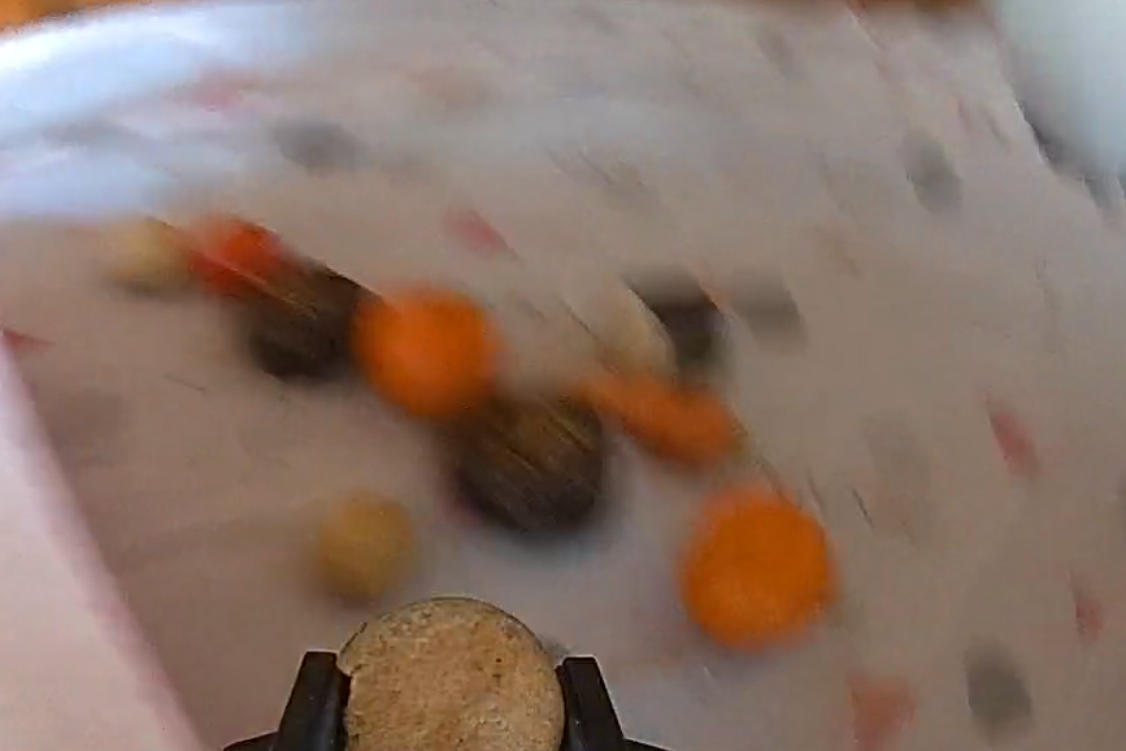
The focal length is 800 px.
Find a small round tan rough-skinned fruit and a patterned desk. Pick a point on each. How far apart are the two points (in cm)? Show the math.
Small round tan rough-skinned fruit: at (455, 716), depth ≈ 10.2 cm
Patterned desk: at (907, 239), depth ≈ 34.1 cm
Offset in the image plane ≈ 27.2 cm
Depth offset = 34.1 − 10.2 = 23.9 cm
Total distance = √(offset in the image plane² + depth offset²) = √(27.2² + 23.9²) = 36.2 cm
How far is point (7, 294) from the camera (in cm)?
25.5
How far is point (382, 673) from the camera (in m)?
0.106
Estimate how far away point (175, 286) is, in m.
0.266
